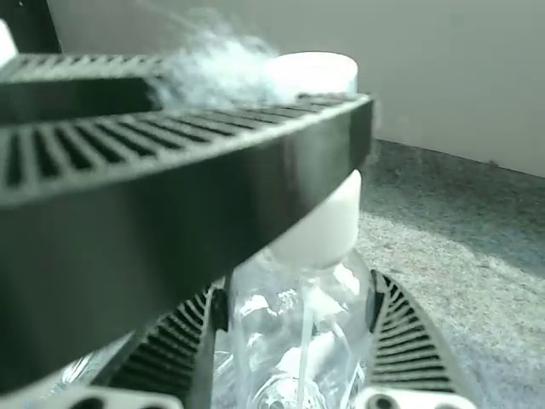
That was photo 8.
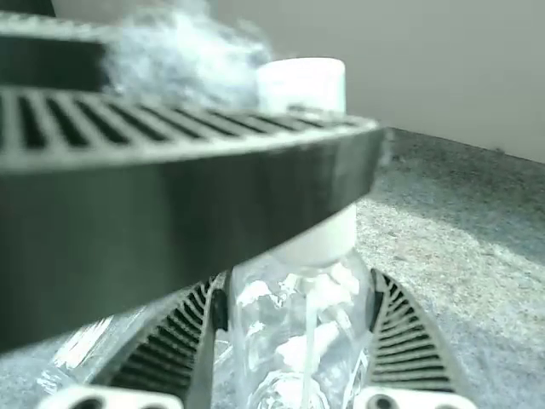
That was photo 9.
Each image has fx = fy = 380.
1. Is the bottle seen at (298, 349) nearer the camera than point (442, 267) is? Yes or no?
yes
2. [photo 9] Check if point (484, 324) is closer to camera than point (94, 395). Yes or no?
no
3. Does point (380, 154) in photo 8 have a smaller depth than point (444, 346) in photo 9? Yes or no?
no
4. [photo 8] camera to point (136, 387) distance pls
3.1 inches
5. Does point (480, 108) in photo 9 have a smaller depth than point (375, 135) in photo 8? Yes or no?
yes
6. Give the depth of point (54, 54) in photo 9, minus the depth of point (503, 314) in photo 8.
-7.0 inches
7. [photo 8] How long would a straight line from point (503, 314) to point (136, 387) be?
10.2 inches
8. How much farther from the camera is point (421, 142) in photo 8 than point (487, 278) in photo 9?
7.0 inches
